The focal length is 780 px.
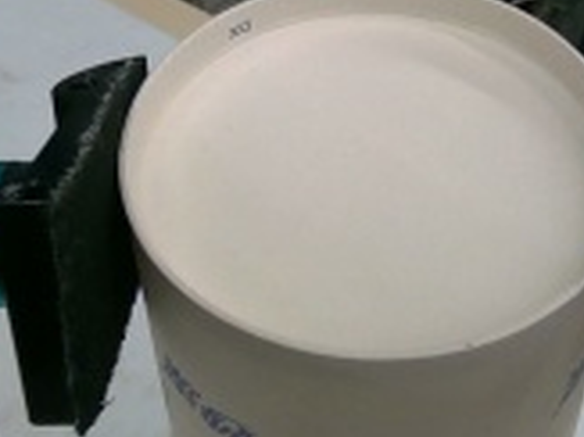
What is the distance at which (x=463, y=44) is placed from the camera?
100 millimetres

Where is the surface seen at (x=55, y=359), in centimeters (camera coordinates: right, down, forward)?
(-2.4, 1.4, 8.2)

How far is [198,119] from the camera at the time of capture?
0.095m

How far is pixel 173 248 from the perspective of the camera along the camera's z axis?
8.5 cm

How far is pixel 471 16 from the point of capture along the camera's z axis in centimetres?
10.0

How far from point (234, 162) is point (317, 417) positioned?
1.18 inches

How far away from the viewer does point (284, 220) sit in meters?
0.086

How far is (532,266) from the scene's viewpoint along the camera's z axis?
0.263 ft

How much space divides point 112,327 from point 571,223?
53 mm

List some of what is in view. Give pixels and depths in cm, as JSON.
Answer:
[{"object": "paper cup", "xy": [360, 266], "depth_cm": 8.2}]

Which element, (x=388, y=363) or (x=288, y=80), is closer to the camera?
(x=388, y=363)

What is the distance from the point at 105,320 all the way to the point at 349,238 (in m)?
0.029

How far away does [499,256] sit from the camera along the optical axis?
81mm

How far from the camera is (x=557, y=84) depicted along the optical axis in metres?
0.094

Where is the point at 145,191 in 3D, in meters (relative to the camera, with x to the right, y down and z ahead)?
(-0.017, -0.003, 0.089)

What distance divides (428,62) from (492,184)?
0.021 m
